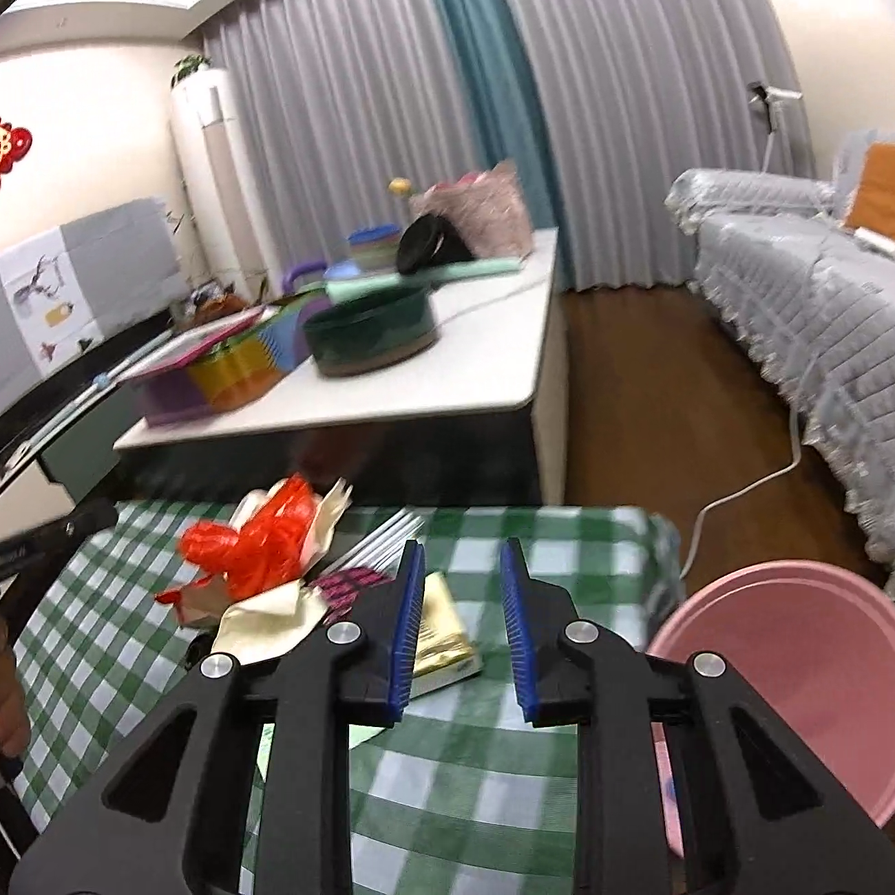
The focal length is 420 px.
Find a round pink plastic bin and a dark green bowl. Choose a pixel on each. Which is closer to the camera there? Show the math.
Round pink plastic bin: at (780, 610), depth ≈ 26.2 cm
Dark green bowl: at (375, 330), depth ≈ 37.9 cm
Comparison: 26.2 < 37.9
Closer: round pink plastic bin
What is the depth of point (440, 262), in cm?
67.7
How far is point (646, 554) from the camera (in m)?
0.287
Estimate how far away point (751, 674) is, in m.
0.303
